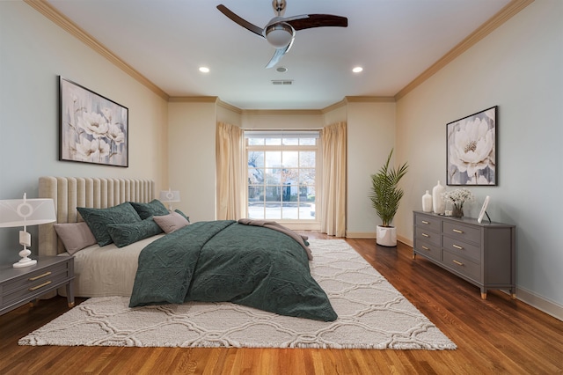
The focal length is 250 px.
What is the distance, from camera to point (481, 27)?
9.00 feet

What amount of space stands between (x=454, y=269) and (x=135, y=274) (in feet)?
10.9

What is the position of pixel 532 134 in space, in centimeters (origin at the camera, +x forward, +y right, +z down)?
(228, 229, -49)

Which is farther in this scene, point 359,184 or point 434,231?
point 359,184

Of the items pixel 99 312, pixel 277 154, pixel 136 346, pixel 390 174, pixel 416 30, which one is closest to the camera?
pixel 136 346

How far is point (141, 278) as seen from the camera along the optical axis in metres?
2.18

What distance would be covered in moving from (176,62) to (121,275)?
9.43 ft

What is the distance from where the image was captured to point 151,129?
4375 mm

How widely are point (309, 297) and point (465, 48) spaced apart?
3448 millimetres

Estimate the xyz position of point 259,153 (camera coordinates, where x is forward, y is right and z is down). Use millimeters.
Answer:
(6043, -522, -820)

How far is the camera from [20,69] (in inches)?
87.4

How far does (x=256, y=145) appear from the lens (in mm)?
6020

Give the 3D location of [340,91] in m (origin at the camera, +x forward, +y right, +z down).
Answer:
(4.68, 1.11, -1.79)

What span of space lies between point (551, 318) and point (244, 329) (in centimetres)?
251

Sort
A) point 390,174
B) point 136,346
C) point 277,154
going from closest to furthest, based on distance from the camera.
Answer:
point 136,346, point 390,174, point 277,154

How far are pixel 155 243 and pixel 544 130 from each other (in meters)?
3.66

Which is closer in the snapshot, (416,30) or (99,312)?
(99,312)

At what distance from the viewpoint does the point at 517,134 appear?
242 centimetres

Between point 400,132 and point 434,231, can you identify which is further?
point 400,132

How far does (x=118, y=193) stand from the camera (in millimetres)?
3281

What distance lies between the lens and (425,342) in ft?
5.61

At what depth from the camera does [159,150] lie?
4.63 meters

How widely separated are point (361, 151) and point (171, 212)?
3651mm
